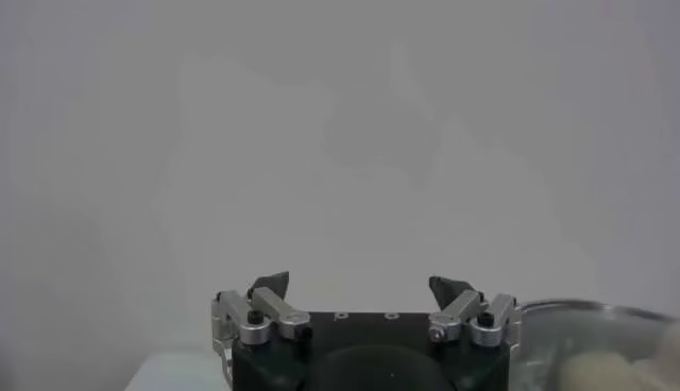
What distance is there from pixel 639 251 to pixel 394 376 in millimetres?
718

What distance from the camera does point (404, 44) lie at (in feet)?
1.619

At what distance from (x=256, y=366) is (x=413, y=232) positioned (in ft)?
1.490

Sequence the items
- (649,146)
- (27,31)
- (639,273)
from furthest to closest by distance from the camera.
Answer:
(639,273)
(649,146)
(27,31)

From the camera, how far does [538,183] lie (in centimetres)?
56.3

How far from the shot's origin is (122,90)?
0.473 metres

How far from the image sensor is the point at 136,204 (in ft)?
1.675

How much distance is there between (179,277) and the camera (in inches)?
21.21

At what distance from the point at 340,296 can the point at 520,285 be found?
0.318 metres

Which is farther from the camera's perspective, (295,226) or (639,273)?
(639,273)

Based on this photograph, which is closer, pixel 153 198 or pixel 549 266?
pixel 153 198

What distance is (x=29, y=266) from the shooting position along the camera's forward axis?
51.1 centimetres

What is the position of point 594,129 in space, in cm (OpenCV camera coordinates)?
(40.1, -10.7, 54.9)

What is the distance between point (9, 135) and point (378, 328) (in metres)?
0.585

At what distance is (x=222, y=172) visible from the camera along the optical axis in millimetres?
512

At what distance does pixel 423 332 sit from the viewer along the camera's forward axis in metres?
0.155

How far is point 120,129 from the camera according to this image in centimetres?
48.4

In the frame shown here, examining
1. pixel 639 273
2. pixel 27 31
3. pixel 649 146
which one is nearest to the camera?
pixel 27 31

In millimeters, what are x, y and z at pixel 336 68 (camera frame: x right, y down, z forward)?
(-8, -181, 493)

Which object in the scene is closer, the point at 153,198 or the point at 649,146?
the point at 153,198

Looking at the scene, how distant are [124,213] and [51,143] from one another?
0.132m

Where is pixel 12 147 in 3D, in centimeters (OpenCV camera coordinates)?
(-45.3, -6.8, 47.7)

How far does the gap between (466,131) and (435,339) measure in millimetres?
440
